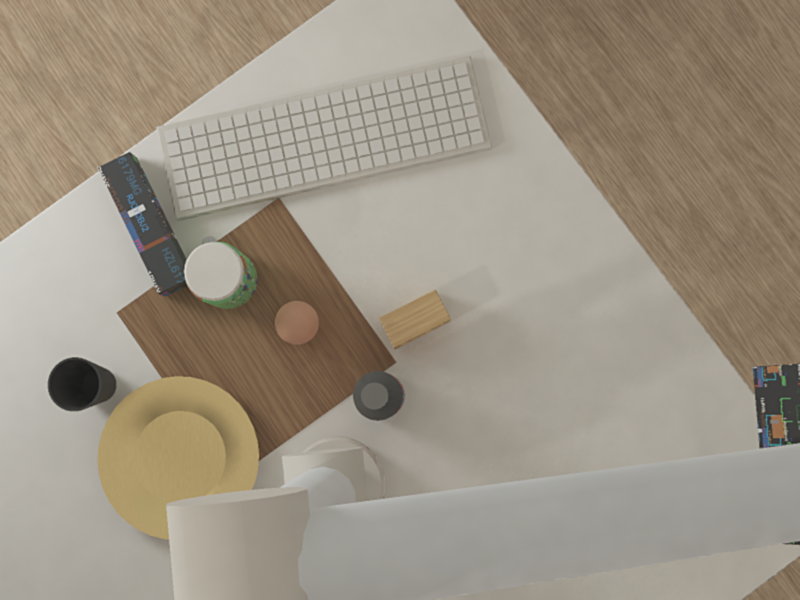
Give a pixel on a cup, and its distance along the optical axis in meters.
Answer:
(80, 384), 1.520 meters

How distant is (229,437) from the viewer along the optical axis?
4.960ft

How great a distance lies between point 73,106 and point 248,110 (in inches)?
42.06

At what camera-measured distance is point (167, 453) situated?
1.516 metres

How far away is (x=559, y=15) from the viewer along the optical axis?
8.081 ft

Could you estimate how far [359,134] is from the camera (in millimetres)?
1533

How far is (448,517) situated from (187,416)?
0.810 meters

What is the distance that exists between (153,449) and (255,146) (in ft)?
1.394

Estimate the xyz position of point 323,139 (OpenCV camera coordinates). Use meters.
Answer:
(-0.102, -0.215, 1.536)

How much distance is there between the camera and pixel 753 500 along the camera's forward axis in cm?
83.0

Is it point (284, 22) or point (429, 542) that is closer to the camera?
point (429, 542)

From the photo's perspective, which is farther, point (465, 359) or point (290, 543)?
point (465, 359)

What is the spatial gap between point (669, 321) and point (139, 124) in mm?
1379

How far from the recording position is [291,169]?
5.022 ft

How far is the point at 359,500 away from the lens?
4.291 ft

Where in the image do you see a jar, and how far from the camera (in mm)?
[220, 275], 1424 mm

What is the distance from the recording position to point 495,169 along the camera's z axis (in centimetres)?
154.2

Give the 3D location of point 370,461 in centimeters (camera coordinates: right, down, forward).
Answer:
(-3.8, 20.8, 147.9)

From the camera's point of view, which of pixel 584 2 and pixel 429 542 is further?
pixel 584 2
